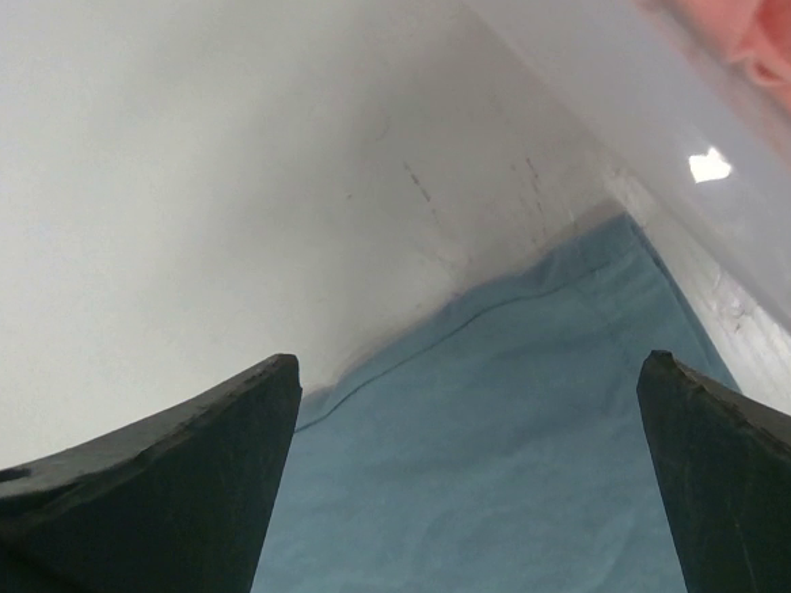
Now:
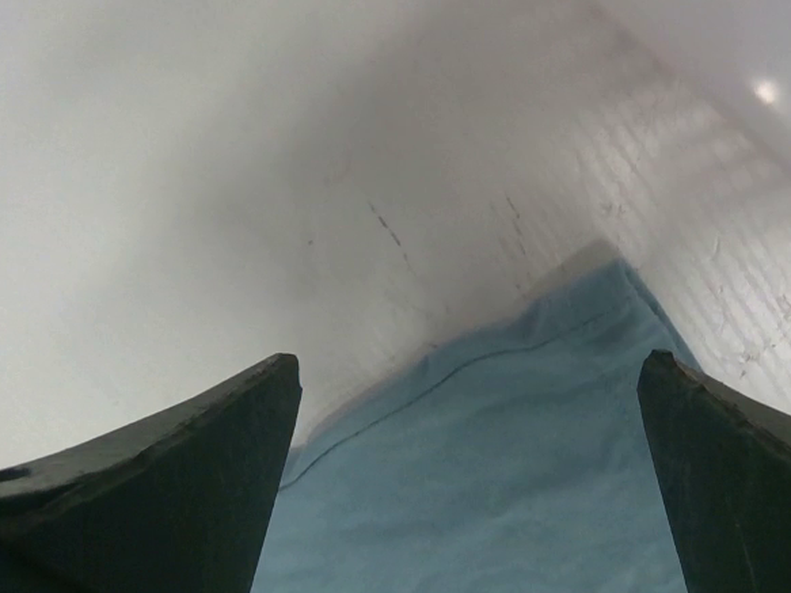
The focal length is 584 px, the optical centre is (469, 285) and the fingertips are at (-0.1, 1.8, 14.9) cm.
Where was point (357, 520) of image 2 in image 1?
[381, 456]
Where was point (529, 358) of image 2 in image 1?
[542, 304]
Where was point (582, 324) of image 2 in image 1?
[590, 272]
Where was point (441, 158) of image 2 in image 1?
[469, 122]
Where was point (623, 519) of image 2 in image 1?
[624, 462]
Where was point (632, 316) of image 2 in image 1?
[636, 266]
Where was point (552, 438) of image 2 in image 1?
[561, 383]
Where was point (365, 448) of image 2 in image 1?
[391, 387]
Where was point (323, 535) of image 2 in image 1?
[349, 470]
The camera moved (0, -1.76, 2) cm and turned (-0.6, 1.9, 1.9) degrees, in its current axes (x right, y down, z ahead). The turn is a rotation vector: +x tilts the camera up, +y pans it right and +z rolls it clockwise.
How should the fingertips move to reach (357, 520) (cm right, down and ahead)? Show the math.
Match in image 1: (381, 456)
Lens distortion: small
With the camera's turn undone = (381, 456) rotated by (0.6, -1.9, -1.9) degrees = (367, 453)
Shift in y = 453 - 520 = -67 px
Pixels from centre = 453 - 285 = 168 px
Depth = (focal length * move down - pixels from centre * move ahead) / shift = (584 * (-1.76) - 168 * 2) / (-67) = (-1027.84 - 336) / (-67) = -1363.84 / (-67) = 20.4 cm
Right of the camera = (x - centre x) * depth / focal length = (357 - 469) * 20.4 / 584 = -3.9 cm
Down from the camera = (y - centre y) * depth / focal length = (520 - 285) * 20.4 / 584 = 8.2 cm
Offset = (right, down, depth) - fingertips = (-3.9, 8.2, 20.4) - (-0.1, 1.8, 14.9) = (-3.8, 6.4, 5.5) cm
Is that point where the fingertips would close? no
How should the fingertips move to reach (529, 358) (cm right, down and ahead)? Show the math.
Match in image 1: (542, 304)
Lens distortion: small
With the camera's turn undone = (542, 304) rotated by (0.6, -1.9, -1.9) degrees = (523, 296)
Shift in y = 296 - 358 = -62 px
Pixels from centre = 296 - 285 = 11 px
Depth = (focal length * move down - pixels from centre * move ahead) / shift = (584 * (-1.76) - 11 * 2) / (-62) = (-1027.84 - 22) / (-62) = -1049.84 / (-62) = 16.9 cm
Right of the camera = (x - centre x) * depth / focal length = (529 - 469) * 16.9 / 584 = 1.7 cm
Down from the camera = (y - centre y) * depth / focal length = (358 - 285) * 16.9 / 584 = 2.1 cm
Offset = (right, down, depth) - fingertips = (1.7, 2.1, 16.9) - (-0.1, 1.8, 14.9) = (1.8, 0.3, 2.0) cm
Is that point where the fingertips would close? maybe
